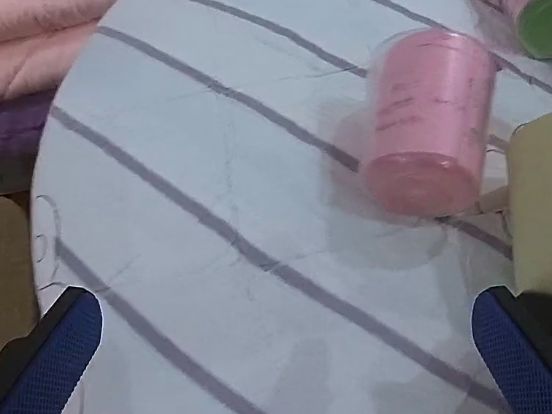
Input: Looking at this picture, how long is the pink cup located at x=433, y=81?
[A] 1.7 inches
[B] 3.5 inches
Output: [B]
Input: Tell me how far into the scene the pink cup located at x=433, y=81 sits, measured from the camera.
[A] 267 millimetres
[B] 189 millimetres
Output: [B]
